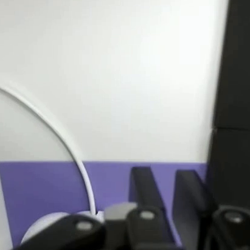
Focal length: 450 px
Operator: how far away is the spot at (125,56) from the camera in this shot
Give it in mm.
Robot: 475 mm
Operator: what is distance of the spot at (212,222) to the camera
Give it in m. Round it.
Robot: 0.13 m
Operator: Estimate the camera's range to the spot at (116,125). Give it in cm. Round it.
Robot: 50 cm
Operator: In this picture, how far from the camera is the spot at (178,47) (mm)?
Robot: 463 mm
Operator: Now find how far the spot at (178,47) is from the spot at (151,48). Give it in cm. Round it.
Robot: 3 cm
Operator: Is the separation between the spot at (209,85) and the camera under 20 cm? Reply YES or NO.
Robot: NO
